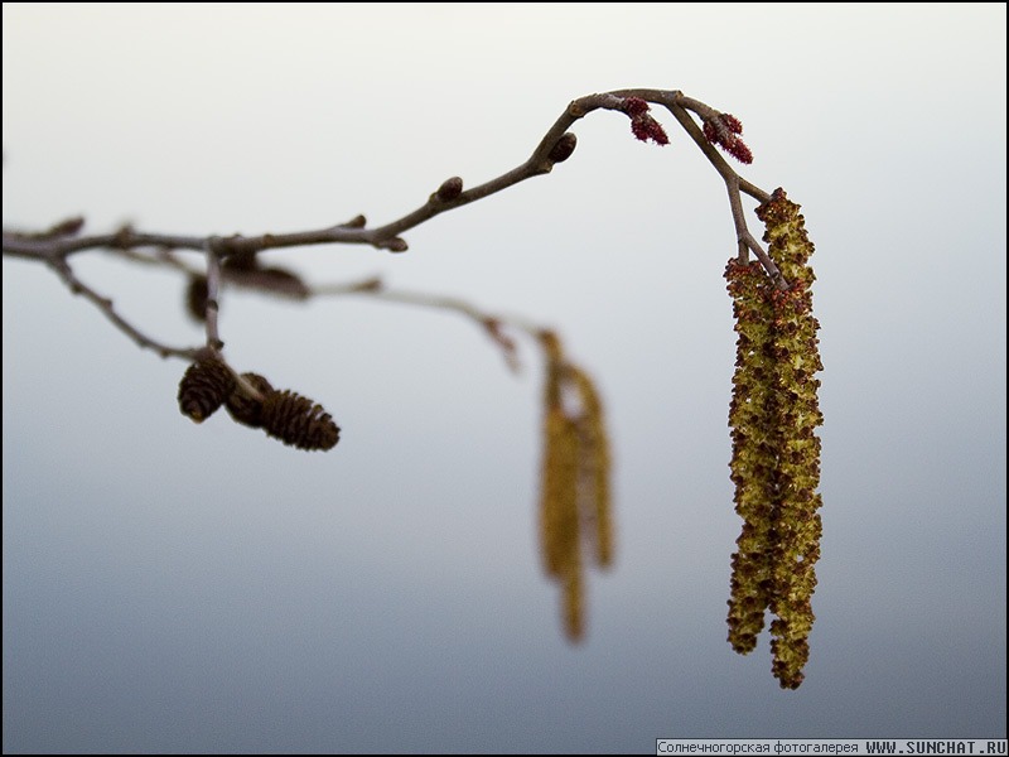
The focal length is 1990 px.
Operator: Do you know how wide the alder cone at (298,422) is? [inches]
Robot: 0.3 in
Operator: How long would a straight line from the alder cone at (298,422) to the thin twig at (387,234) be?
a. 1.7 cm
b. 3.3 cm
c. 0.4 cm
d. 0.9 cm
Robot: b
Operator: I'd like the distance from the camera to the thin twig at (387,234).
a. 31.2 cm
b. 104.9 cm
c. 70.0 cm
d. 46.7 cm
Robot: a
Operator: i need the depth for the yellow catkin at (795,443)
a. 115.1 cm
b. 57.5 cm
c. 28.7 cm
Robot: c
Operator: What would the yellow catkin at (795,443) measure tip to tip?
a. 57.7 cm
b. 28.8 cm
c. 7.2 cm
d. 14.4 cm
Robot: c
